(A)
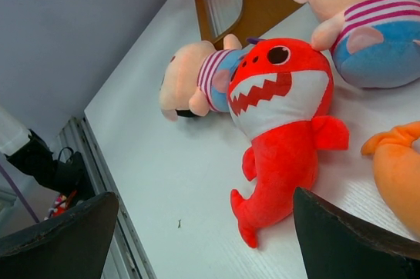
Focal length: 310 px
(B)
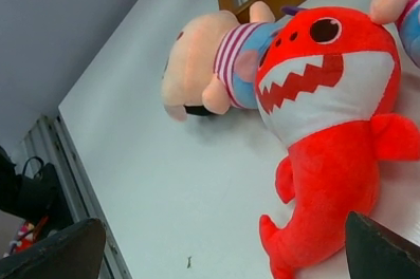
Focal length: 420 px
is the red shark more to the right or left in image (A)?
right
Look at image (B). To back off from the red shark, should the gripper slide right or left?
left
